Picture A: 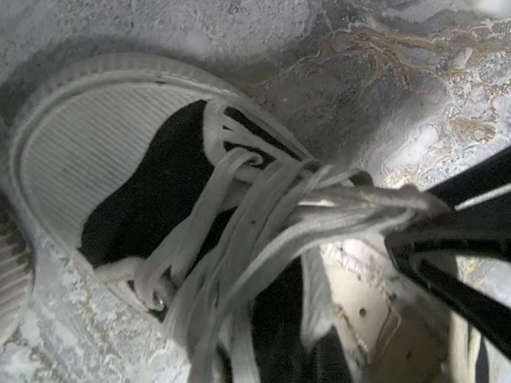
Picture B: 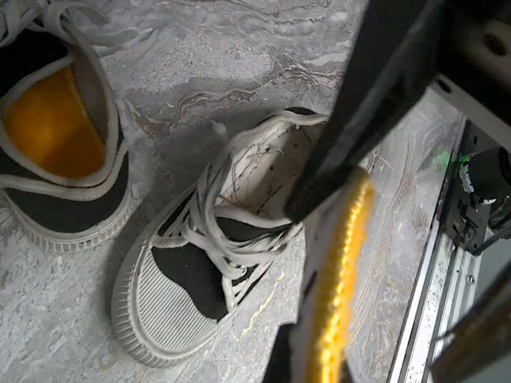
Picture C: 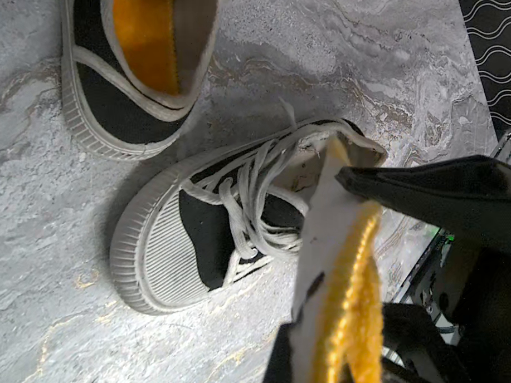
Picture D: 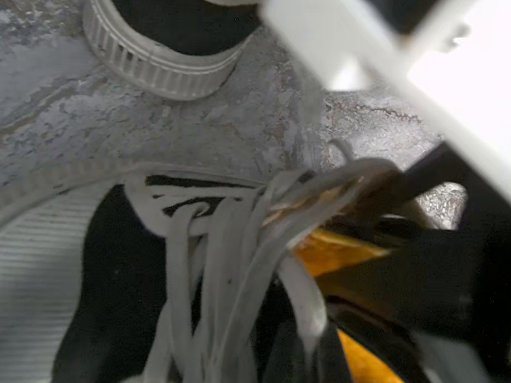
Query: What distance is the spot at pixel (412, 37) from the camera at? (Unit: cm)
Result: 6.2 centimetres
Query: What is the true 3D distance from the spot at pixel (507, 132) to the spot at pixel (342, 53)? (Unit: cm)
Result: 3.5 centimetres
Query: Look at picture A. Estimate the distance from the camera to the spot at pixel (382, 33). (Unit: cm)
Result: 19.6 centimetres
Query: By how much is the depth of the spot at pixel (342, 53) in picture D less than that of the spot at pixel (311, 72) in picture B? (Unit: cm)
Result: 35.9 centimetres
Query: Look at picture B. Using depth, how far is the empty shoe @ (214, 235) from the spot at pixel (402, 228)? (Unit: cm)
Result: 26.3 centimetres
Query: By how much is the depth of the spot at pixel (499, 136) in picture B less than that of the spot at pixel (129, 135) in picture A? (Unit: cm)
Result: 5.9 centimetres
